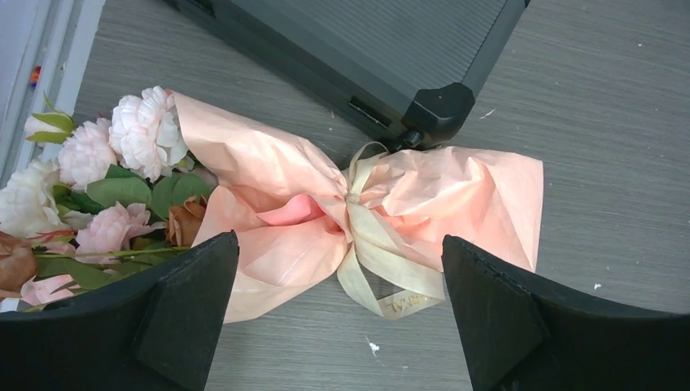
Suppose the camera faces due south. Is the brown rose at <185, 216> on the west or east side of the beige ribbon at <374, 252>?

east

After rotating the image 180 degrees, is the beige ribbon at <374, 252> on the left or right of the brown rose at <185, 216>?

left

